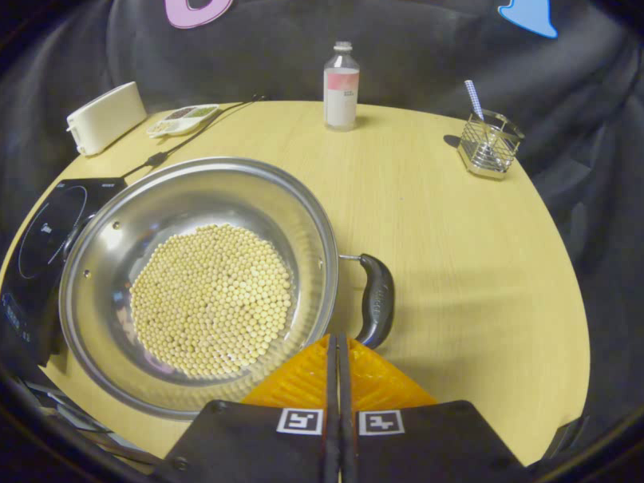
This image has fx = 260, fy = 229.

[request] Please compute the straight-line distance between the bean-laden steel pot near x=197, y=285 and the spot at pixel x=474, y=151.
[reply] 432mm.
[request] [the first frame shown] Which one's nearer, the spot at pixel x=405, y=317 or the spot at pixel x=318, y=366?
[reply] The spot at pixel x=318, y=366.
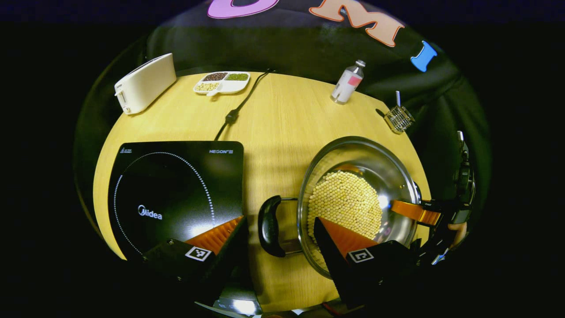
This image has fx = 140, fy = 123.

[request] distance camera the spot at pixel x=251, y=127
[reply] 284mm.
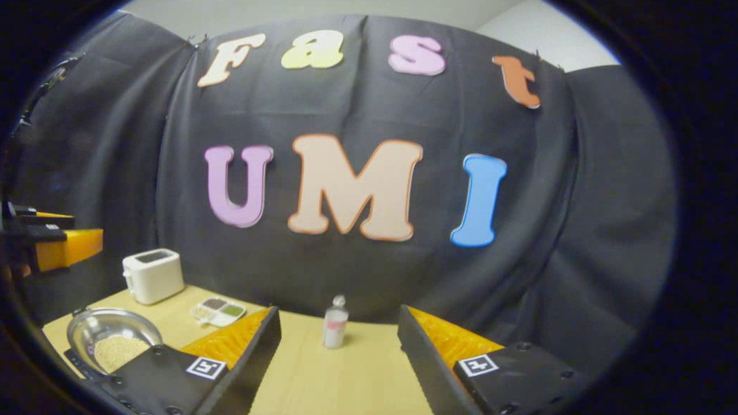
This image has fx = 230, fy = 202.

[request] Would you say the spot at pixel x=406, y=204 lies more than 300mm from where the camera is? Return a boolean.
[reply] True
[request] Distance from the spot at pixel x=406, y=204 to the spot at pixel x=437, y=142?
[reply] 226mm.
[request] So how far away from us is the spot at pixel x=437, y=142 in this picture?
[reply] 616mm.
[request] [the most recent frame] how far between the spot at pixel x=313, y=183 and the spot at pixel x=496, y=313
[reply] 823mm.
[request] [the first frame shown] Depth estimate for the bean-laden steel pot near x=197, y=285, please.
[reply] 234mm.
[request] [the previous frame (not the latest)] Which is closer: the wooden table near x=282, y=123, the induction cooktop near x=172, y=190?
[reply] The induction cooktop.
